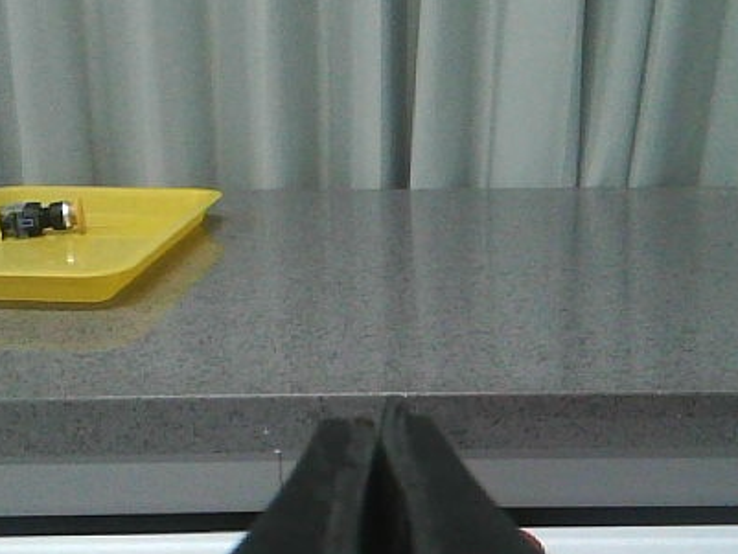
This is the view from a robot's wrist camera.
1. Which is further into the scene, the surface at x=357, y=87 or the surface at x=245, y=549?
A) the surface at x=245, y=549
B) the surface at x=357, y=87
B
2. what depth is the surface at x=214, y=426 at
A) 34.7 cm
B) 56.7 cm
B
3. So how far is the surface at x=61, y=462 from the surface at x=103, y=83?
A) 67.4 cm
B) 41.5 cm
A
